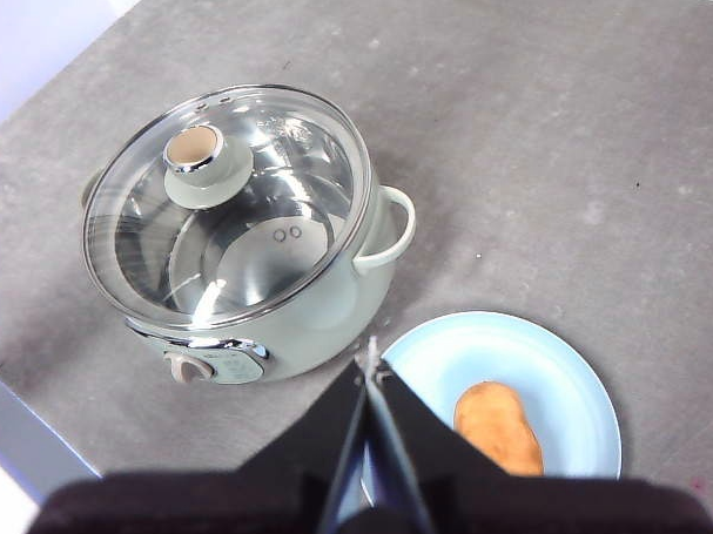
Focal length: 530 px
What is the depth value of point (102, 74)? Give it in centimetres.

around 78.5 cm

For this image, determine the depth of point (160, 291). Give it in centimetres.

around 46.5 cm

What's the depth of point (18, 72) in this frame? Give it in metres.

around 0.780 m

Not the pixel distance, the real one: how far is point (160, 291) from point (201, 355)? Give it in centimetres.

around 9.9 cm

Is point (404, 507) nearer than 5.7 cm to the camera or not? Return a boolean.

false

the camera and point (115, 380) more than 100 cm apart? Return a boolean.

false

